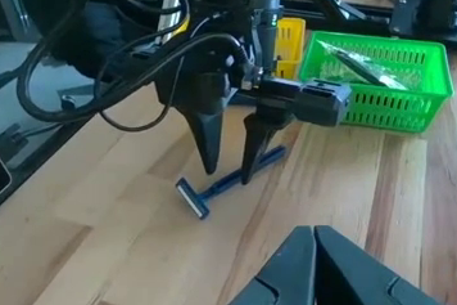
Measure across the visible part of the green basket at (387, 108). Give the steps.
Physical size ≈ 15.5 cm
Edges: (299, 75), (452, 90)
Size in the image = √((452 - 299)² + (90 - 75)²) = 154 px
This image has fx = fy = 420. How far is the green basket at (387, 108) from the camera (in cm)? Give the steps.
Distance = focal length · physical size / size in the image = 420 · 15.5 / 154 = 42.3 cm
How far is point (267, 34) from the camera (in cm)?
30.7
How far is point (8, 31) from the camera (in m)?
2.496
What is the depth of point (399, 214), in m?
0.364
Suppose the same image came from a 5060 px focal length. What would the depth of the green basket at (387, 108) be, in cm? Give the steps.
Distance = focal length · physical size / size in the image = 5060 · 15.5 / 154 = 509.3 cm
